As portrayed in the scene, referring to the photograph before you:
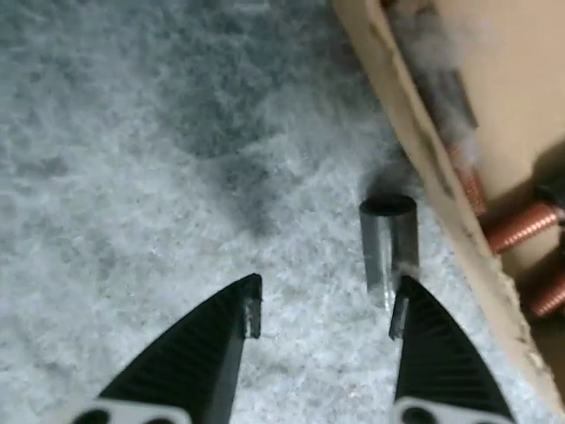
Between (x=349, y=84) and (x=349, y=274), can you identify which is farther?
(x=349, y=274)

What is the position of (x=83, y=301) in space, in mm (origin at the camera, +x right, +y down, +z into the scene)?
(-74, 31, 141)

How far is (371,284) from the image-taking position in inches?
5.32

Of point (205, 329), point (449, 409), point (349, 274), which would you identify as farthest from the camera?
point (349, 274)

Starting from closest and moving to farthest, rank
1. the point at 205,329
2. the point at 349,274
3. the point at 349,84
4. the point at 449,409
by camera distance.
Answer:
1. the point at 449,409
2. the point at 205,329
3. the point at 349,84
4. the point at 349,274

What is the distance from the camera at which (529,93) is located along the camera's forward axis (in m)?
0.12

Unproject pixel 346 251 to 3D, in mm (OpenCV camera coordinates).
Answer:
(19, 14, 141)

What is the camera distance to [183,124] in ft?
0.40

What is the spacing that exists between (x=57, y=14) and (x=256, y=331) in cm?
10.5

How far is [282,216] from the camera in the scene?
0.14 meters

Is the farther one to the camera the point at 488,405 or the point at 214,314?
the point at 214,314

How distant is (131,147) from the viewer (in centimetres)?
12.4

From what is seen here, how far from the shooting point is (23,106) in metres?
0.12

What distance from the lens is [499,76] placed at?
0.12 m

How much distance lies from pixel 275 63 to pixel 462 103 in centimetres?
5.9

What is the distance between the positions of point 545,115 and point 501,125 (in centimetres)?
1.4

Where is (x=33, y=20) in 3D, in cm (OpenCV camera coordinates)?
(-7.2, -5.3, 11.0)

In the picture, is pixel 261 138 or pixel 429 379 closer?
pixel 429 379

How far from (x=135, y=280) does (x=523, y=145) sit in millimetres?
138

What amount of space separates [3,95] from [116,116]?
0.03 meters

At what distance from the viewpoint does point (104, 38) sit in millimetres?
113

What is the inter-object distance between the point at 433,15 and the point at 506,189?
61mm

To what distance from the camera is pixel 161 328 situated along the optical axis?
0.481 ft
